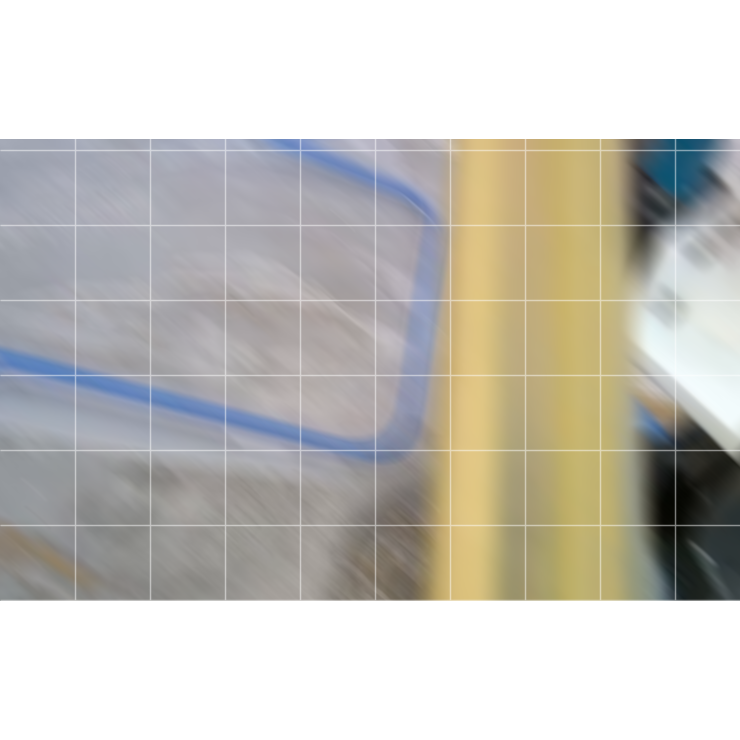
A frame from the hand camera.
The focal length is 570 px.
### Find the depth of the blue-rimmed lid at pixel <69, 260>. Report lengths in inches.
10.4

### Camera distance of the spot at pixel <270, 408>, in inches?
9.6

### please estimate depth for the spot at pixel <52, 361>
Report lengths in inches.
9.4

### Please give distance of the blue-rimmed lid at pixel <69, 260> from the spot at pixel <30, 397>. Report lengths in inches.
2.3

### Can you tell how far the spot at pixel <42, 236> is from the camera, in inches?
10.5

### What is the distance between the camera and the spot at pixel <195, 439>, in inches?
9.1

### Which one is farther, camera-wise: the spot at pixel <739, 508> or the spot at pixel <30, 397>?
spot at pixel <30, 397>

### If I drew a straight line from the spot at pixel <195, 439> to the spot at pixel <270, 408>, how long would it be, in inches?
1.2

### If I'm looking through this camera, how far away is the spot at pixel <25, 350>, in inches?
9.4

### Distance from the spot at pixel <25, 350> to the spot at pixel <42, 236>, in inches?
1.9

